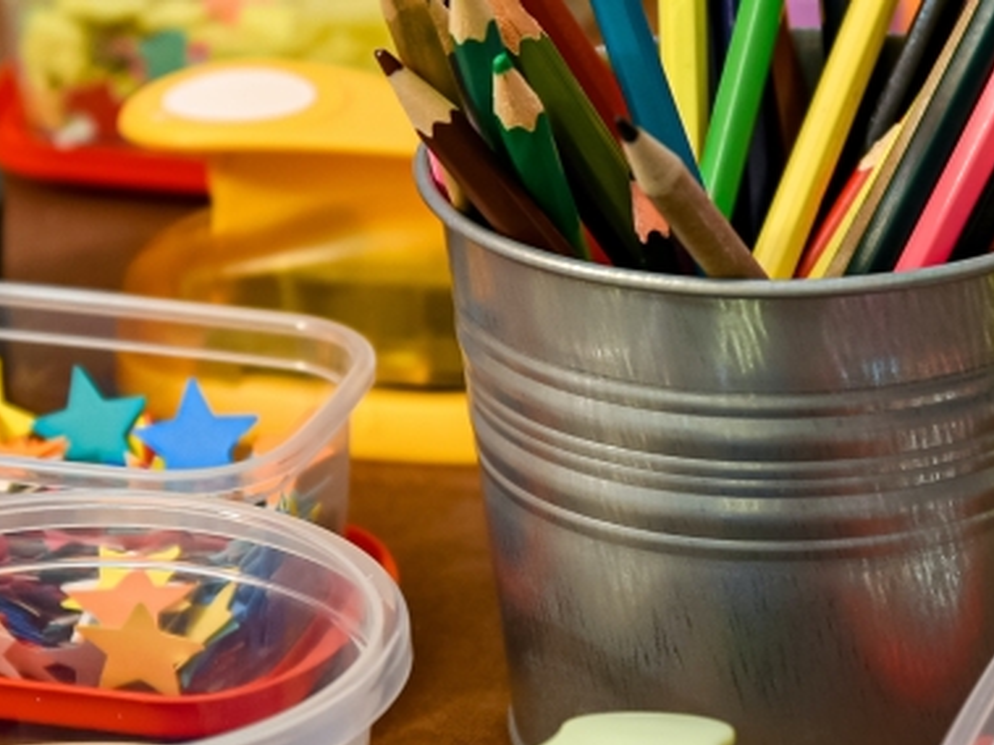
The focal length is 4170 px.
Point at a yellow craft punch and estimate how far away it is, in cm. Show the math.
Location: (313, 232)
Opposite edges: (198, 66), (470, 460)
Span in pixels = sqrt((470 - 198)^2 + (460 - 66)^2) = 479 px
Real span ≈ 10.6 cm
Depth = focal length * real span / span in pixels = 4170 * 10.6 / 479 = 92.3 cm
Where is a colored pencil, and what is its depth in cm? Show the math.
Location: (470, 161)
Opposite edges: (376, 53), (557, 255)
Span in pixels = sqrt((557 - 376)^2 + (255 - 53)^2) = 271 px
Real span ≈ 4.6 cm
Depth = focal length * real span / span in pixels = 4170 * 4.6 / 271 = 70.8 cm
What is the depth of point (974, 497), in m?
0.728
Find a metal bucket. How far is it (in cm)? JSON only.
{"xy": [785, 494], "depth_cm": 71.8}
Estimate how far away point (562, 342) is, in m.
0.718
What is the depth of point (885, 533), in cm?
72.4
